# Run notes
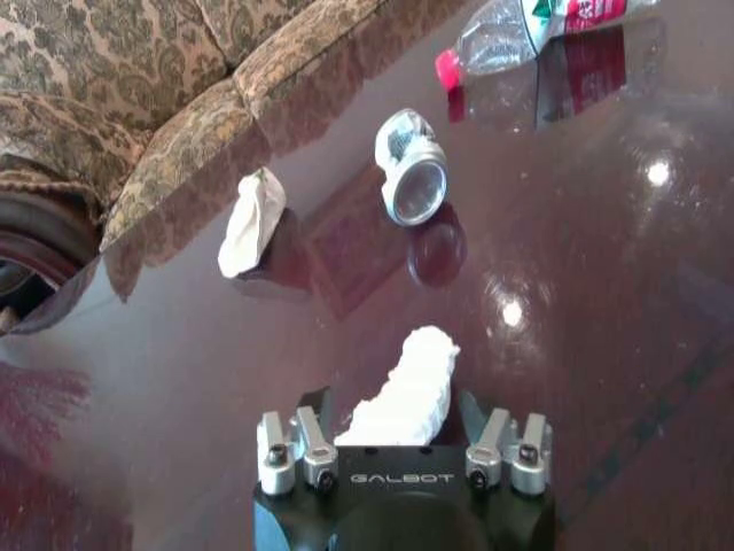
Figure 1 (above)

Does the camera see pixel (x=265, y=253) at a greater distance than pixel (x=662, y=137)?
Yes.

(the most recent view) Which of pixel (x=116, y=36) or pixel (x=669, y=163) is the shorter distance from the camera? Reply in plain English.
That's pixel (x=669, y=163).

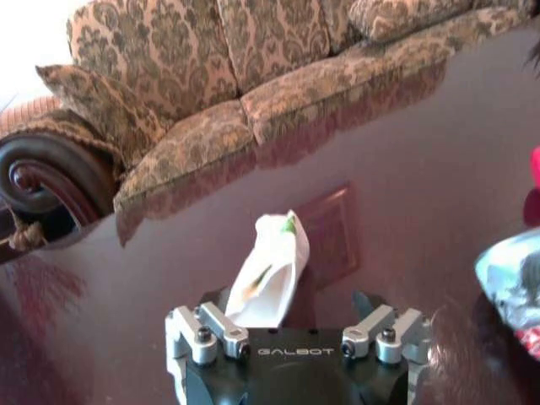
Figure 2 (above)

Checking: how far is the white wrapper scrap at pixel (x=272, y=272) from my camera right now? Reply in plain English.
The camera is 21.0 centimeters from the white wrapper scrap at pixel (x=272, y=272).

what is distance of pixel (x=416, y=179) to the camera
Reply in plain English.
Somewhere near 32.5 centimeters.

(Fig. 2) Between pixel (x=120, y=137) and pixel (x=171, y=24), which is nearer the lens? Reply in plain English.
Pixel (x=120, y=137) is closer.

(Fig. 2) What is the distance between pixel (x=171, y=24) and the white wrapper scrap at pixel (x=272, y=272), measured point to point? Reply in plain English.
It comes to 144.2 centimeters.

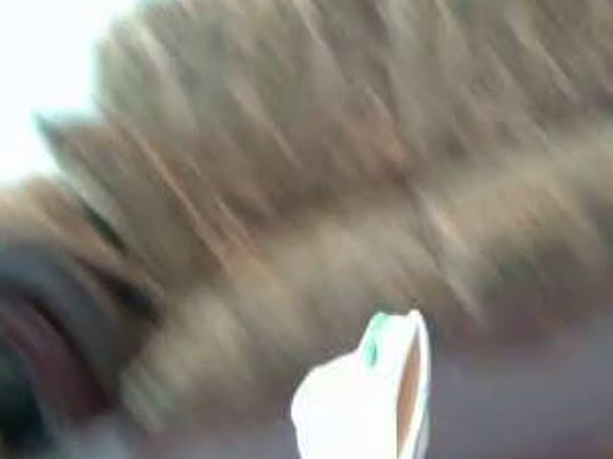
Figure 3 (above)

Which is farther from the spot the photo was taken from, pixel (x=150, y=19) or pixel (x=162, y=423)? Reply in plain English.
Pixel (x=150, y=19) is further.

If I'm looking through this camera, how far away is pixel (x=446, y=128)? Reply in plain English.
The depth is 153.0 centimeters.

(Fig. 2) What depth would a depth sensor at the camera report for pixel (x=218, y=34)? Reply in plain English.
The camera is 140.4 centimeters from pixel (x=218, y=34).

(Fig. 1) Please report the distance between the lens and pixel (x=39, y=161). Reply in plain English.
Pixel (x=39, y=161) sits about 103.9 centimeters away.

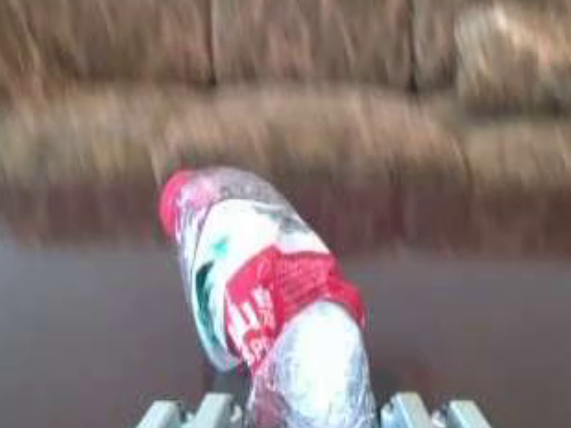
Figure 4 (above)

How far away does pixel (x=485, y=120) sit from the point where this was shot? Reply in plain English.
It's about 120.4 centimeters away.

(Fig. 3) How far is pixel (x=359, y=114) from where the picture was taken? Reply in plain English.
I'd estimate 156.4 centimeters.

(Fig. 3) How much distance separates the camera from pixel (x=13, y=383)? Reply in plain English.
About 110.6 centimeters from the camera.

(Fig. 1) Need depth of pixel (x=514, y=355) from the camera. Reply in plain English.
Close to 21.5 centimeters.

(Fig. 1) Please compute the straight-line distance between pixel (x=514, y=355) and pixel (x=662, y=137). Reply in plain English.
I'd say 16.6 centimeters.

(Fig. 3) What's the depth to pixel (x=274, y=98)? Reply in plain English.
158.1 centimeters or so.

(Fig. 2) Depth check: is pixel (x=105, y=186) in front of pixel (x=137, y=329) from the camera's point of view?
No.

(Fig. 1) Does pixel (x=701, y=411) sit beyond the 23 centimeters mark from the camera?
No.

